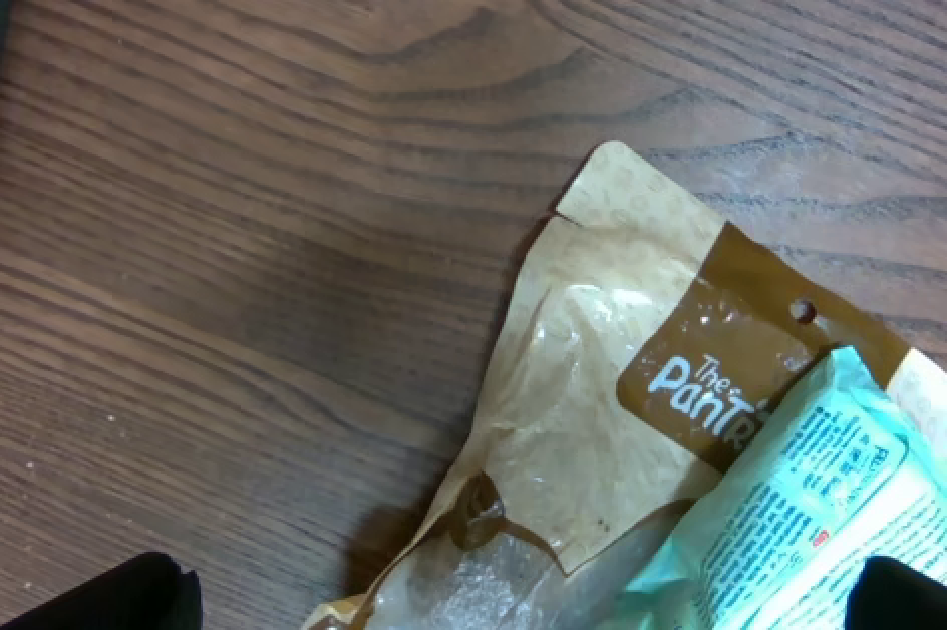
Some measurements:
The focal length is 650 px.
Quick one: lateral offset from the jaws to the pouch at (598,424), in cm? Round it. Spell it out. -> Right three centimetres
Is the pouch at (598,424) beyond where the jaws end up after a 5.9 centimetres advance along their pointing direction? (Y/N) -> Y
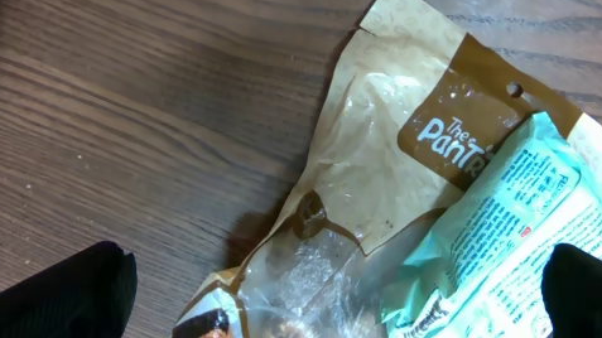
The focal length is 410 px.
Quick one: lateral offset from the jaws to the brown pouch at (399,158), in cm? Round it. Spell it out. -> Right three centimetres
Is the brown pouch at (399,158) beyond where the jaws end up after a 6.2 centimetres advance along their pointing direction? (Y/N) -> Y
